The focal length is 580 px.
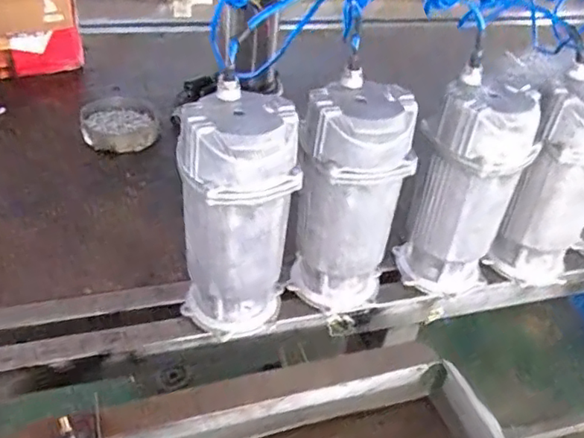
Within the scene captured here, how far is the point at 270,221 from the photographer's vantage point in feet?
2.139

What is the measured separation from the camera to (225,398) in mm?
697

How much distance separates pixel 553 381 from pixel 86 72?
67.79 inches

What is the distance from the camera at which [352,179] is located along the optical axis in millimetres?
660

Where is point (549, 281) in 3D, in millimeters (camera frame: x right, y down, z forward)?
(400, 98, 899)

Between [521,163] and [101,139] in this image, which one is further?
[101,139]

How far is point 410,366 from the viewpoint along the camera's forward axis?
0.756m

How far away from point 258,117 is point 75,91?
2.916 ft

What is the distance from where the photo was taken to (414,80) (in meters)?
1.657

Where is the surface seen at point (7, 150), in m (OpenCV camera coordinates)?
(-0.517, -0.125, 1.054)

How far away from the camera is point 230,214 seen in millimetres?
624

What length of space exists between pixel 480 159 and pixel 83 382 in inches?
22.42

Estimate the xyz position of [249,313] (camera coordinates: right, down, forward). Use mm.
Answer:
(-56, 124, 757)

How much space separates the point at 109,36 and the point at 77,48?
240mm

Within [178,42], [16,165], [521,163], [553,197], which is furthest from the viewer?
[178,42]

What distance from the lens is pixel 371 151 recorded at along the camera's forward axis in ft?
2.137

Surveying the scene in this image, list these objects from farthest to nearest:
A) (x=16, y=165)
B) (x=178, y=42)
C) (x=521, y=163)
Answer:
(x=178, y=42) > (x=16, y=165) > (x=521, y=163)

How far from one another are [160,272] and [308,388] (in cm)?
27.5

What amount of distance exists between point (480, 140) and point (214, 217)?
32.9 cm

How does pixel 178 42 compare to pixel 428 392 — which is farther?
pixel 178 42

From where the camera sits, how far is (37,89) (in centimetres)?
131.0

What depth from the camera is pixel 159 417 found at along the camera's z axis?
673 millimetres

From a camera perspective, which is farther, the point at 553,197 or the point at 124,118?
the point at 124,118
